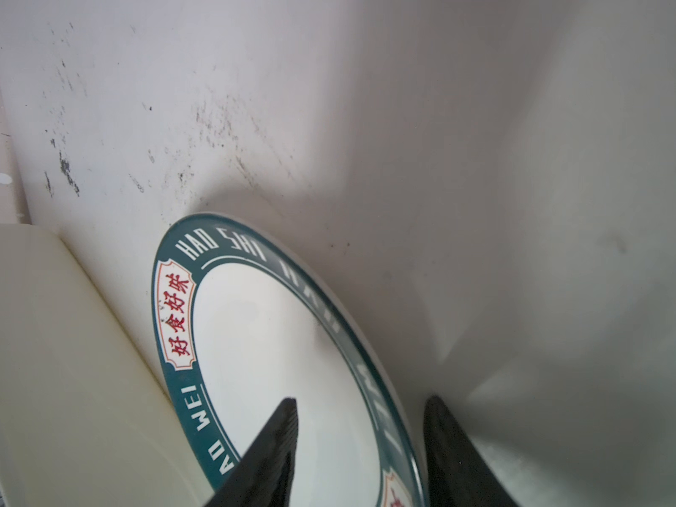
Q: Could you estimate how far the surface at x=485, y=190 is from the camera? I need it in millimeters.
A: 68mm.
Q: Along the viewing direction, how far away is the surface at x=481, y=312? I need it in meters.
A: 0.076m.
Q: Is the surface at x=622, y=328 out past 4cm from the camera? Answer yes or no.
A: Yes.
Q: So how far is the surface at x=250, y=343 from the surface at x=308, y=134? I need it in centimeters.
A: 10.4cm.
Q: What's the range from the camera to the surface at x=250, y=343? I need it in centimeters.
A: 15.3cm.
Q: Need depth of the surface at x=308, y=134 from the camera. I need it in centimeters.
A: 9.9cm.
